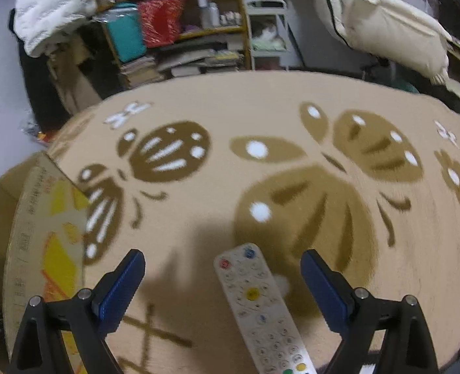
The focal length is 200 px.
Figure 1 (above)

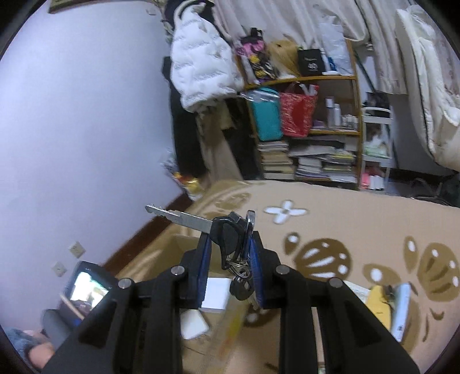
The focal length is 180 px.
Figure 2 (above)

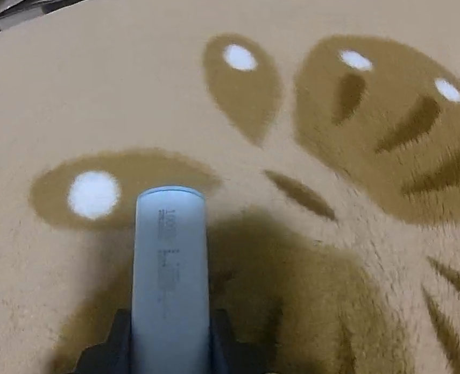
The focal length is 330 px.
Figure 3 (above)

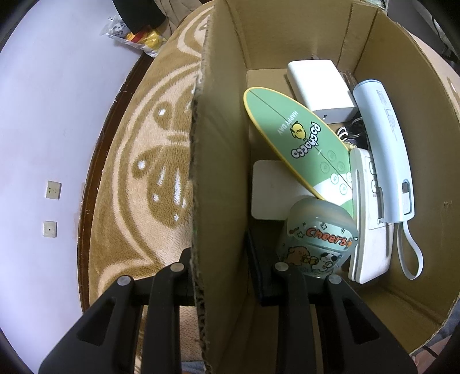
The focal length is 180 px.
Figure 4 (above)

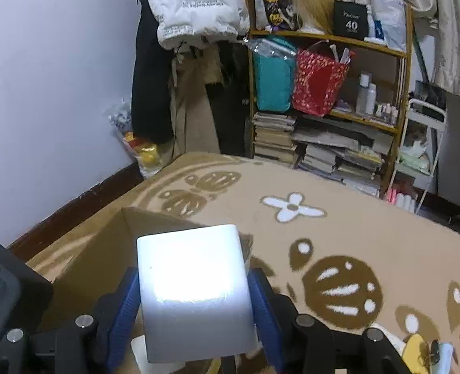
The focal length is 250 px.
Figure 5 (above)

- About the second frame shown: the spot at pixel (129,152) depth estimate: 1027 millimetres
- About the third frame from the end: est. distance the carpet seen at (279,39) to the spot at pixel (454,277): 183 millimetres
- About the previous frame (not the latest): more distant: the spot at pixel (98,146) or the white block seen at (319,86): the spot at pixel (98,146)
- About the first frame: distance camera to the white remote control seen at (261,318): 137 millimetres
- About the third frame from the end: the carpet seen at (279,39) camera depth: 219 millimetres
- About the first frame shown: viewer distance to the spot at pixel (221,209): 210 millimetres
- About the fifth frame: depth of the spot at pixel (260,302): 90 millimetres
